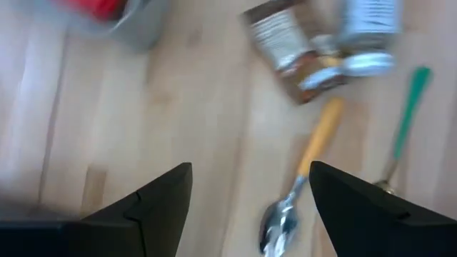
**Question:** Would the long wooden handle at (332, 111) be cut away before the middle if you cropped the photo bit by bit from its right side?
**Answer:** yes

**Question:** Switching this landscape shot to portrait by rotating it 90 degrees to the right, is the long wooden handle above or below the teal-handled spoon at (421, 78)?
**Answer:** above

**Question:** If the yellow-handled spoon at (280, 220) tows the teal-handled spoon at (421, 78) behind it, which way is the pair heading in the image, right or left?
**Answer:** left

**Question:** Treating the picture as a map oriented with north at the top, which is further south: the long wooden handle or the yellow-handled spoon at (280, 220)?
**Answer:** the yellow-handled spoon

